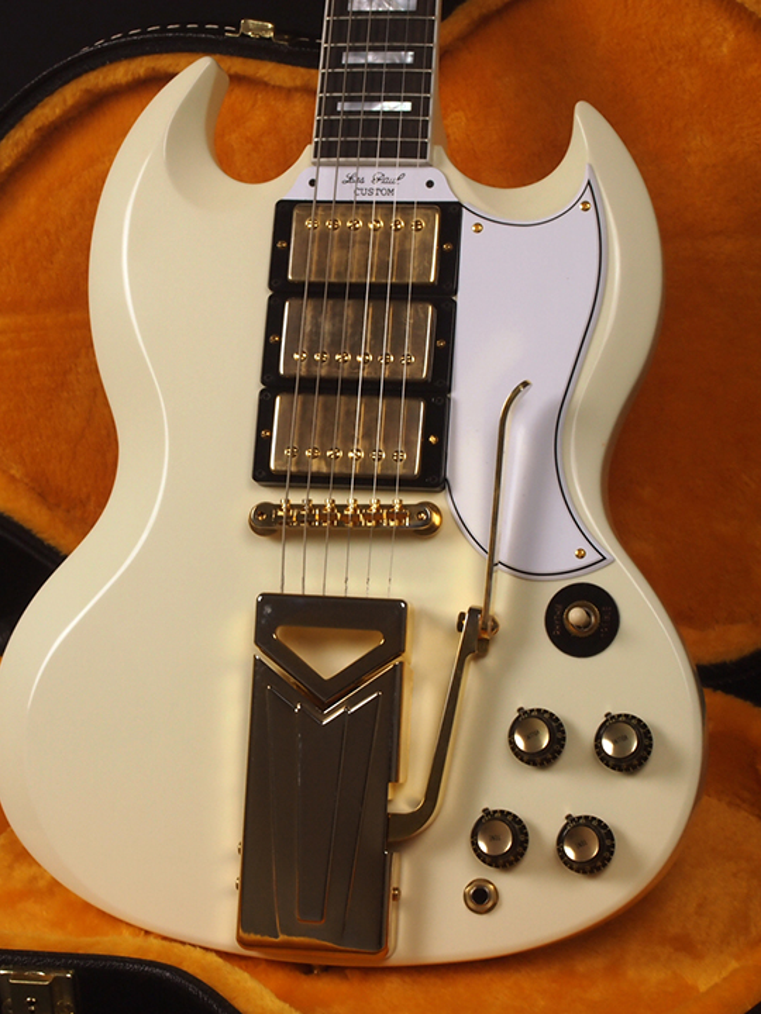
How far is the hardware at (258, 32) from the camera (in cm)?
133.5
